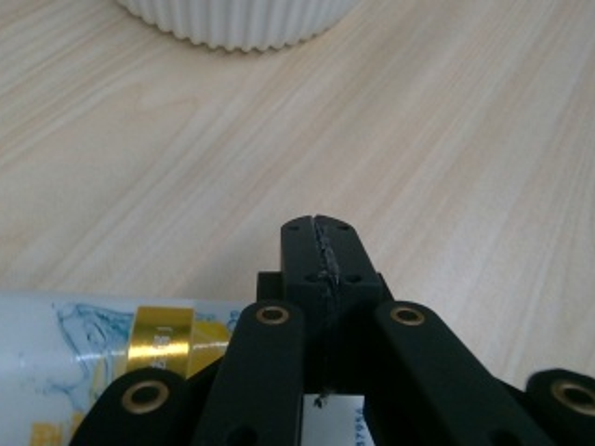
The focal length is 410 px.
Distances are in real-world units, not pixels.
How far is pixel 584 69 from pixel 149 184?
8.93 inches

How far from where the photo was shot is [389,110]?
18.0cm

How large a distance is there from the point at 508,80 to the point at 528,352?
131mm

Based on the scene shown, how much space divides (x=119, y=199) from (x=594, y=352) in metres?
0.181

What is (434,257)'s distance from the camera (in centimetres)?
15.5

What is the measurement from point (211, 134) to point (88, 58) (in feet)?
0.202

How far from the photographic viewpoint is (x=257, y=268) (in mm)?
140

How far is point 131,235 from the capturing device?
0.136 metres

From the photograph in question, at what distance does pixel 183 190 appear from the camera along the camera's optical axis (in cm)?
14.6

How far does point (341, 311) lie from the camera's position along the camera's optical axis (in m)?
0.078

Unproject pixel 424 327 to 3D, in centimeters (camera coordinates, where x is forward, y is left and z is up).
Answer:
(6.9, -2.1, -1.8)

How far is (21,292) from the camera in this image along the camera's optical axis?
0.366 feet

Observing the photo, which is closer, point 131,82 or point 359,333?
point 359,333

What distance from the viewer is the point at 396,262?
151 mm

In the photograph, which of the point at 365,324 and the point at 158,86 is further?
the point at 158,86

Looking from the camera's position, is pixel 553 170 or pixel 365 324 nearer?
pixel 365 324

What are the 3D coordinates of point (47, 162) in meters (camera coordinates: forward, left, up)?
(0.140, 0.090, 0.022)
